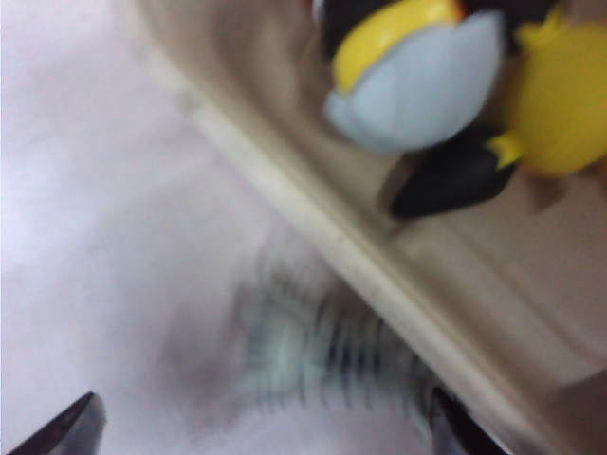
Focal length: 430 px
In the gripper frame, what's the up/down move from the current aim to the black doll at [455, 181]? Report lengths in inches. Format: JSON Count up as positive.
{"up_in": 1.4}
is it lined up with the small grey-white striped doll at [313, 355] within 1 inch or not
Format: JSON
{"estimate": true}
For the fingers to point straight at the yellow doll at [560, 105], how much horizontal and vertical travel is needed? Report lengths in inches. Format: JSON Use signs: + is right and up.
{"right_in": 2.4, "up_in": 2.2}
